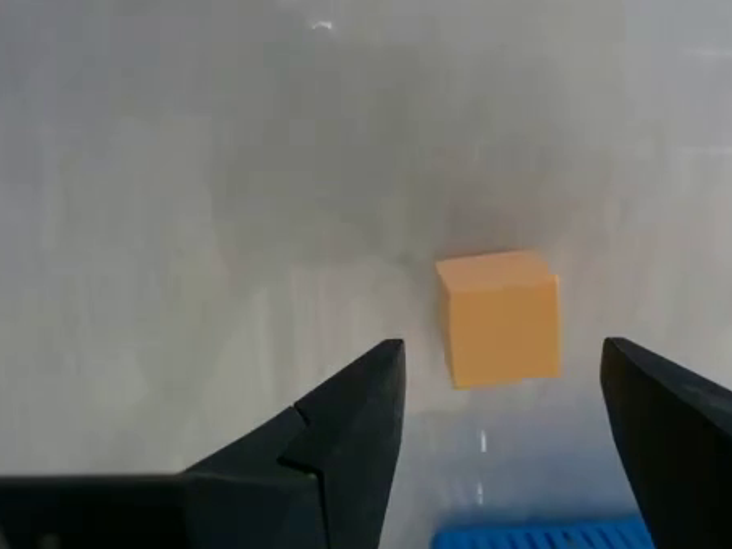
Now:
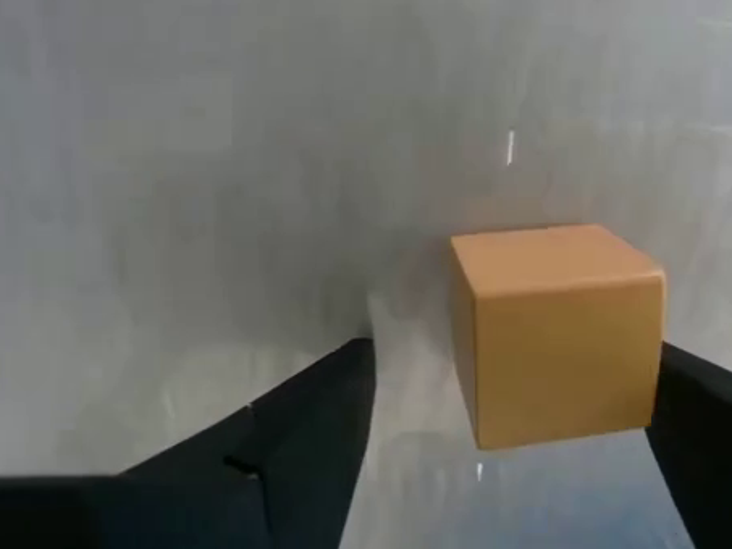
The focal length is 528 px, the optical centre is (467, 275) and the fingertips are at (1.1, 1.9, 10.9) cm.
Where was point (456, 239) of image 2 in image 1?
[438, 262]
